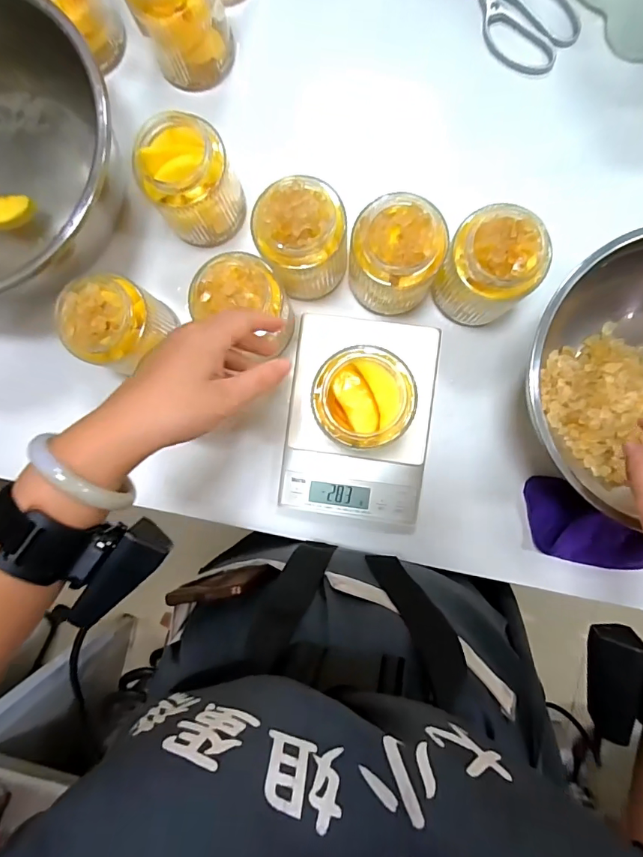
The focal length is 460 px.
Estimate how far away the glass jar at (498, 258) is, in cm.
44.0
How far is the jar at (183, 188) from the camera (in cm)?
45.0
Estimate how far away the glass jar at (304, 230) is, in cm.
44.1
